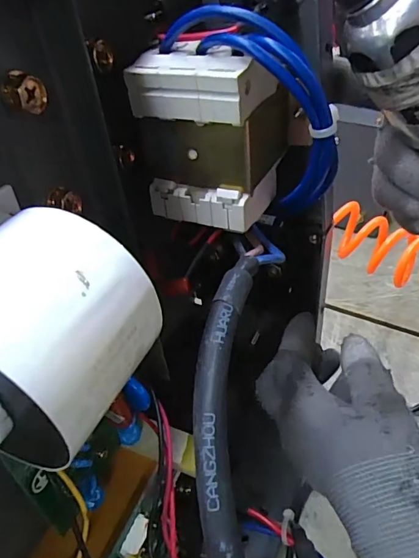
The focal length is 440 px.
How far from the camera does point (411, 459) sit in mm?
215

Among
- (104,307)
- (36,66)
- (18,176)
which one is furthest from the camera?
(18,176)

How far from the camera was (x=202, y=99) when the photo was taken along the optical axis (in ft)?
0.59

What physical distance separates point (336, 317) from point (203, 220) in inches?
15.77

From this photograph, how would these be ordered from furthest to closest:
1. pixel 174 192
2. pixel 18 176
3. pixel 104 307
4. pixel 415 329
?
pixel 415 329, pixel 174 192, pixel 18 176, pixel 104 307

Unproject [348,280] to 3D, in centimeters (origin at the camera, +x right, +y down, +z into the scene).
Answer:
(20.1, 0.2, 63.2)

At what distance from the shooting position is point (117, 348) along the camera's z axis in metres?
0.13

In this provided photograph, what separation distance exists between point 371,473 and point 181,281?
13.6cm

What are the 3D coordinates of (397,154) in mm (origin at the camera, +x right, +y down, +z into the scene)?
(95, -63, 220)

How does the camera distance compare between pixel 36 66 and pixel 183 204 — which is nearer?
pixel 36 66

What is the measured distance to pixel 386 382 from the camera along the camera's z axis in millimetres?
237

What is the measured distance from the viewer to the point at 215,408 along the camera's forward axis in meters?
0.15

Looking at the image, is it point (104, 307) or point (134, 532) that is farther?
point (134, 532)

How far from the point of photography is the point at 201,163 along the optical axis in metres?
0.21

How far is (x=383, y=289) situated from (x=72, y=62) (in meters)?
0.54

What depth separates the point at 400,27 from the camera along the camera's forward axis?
0.529 feet

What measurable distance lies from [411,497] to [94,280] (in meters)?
0.19

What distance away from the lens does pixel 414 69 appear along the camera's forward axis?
6.69 inches

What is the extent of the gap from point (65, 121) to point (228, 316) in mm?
111

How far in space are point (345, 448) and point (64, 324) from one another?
0.564 feet

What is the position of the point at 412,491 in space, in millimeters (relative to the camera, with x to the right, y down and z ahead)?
(97, 102, 209)

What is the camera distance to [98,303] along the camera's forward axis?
122mm

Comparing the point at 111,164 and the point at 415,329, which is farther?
the point at 415,329
